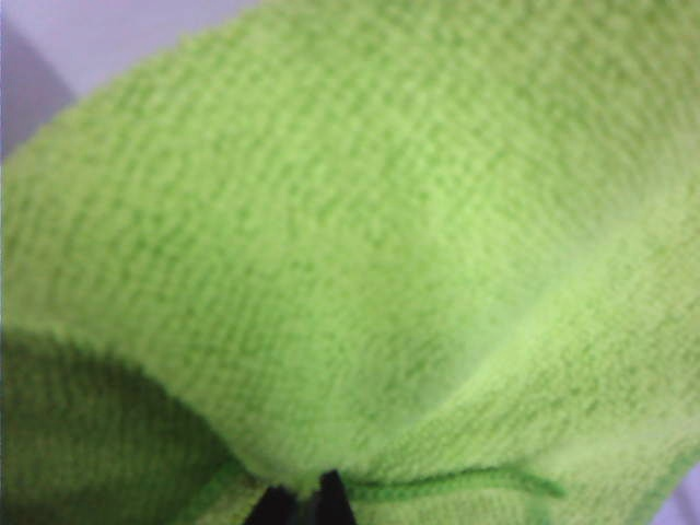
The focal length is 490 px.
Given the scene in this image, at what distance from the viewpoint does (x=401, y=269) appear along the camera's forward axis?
0.077m

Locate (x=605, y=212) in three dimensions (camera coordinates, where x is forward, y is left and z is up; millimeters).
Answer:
(78, -39, 8)

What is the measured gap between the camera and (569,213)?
7.6cm

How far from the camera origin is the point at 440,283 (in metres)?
0.078

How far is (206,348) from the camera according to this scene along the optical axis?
0.256ft

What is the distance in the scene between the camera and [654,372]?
3.77 inches

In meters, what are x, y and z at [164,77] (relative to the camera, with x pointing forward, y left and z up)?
(0.065, 0.025, 0.024)

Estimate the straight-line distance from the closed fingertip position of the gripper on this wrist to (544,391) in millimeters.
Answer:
47

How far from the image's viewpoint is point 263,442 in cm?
8.6

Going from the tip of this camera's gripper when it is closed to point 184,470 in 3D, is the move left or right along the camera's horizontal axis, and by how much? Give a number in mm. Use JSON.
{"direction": "left", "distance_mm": 23}

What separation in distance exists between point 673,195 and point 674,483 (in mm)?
73

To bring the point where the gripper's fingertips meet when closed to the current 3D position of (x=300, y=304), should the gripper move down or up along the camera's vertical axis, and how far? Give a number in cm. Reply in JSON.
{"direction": "up", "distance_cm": 3.1}

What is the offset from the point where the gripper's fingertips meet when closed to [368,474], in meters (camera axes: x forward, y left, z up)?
(0.002, -0.011, -0.003)

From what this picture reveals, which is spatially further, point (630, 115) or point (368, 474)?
point (368, 474)

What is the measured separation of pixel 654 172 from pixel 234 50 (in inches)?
2.52

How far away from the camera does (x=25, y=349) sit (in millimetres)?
73

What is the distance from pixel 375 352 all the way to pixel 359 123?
37 millimetres

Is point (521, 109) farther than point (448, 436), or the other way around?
point (448, 436)

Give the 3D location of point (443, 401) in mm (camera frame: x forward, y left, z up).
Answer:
(92, -16, -26)

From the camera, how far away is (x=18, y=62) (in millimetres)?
65

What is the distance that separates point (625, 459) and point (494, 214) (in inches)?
2.80

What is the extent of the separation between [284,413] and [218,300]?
0.024 m

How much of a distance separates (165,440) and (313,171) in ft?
0.179

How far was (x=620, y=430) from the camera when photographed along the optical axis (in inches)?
4.01

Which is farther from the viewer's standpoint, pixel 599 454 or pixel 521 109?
pixel 599 454
